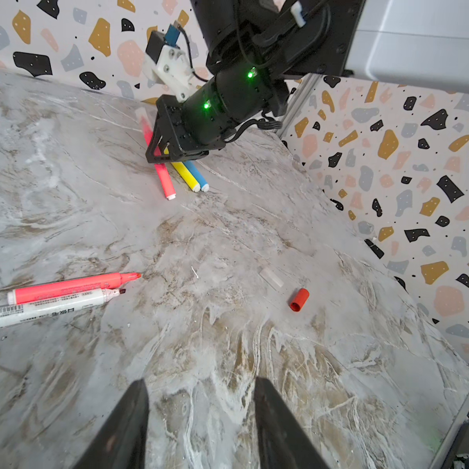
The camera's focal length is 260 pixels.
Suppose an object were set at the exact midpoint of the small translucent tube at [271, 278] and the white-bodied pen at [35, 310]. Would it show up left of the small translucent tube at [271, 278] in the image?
yes
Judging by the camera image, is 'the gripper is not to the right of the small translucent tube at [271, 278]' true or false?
true
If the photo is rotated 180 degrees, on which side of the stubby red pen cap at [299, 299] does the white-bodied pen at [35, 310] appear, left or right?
right
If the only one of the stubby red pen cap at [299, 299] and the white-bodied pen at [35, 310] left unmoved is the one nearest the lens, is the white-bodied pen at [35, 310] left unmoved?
yes
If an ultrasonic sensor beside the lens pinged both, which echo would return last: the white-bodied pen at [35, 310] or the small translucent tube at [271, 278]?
the small translucent tube
